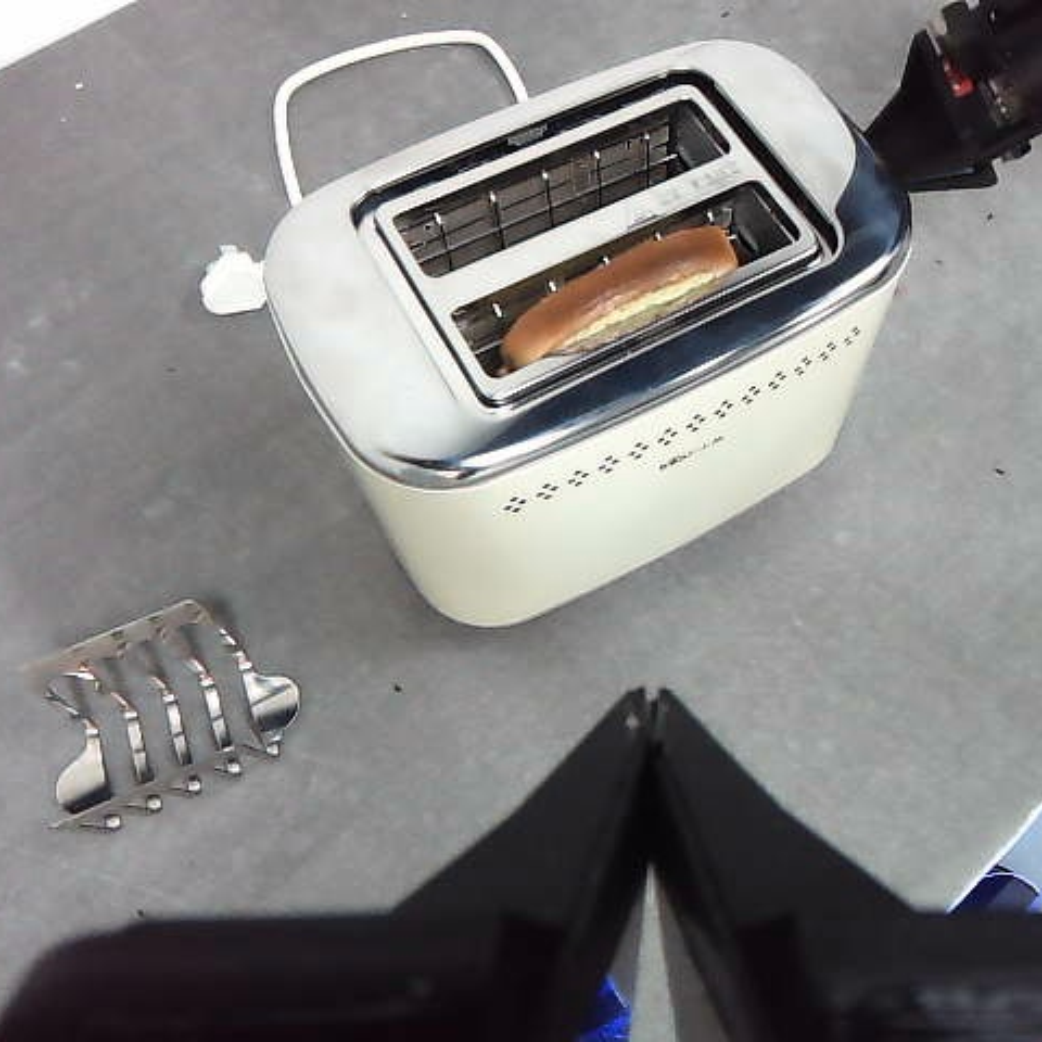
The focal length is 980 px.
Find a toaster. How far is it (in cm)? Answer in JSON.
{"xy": [524, 487], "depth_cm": 37.0}
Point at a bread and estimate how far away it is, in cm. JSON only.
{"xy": [658, 276], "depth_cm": 37.8}
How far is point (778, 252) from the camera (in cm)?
39.4
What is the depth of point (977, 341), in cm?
60.0
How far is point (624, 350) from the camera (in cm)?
36.9
